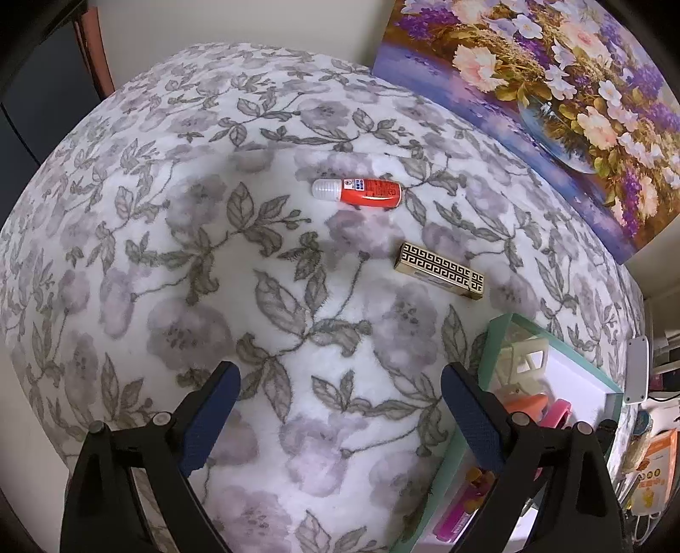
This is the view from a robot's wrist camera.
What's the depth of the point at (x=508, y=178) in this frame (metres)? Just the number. 0.272
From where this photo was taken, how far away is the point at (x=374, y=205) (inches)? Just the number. 8.4
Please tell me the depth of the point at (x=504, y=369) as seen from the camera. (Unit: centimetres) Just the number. 17.1
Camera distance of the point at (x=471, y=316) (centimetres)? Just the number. 20.3
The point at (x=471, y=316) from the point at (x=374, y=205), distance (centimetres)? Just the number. 12.7
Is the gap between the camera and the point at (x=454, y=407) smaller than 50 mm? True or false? False.
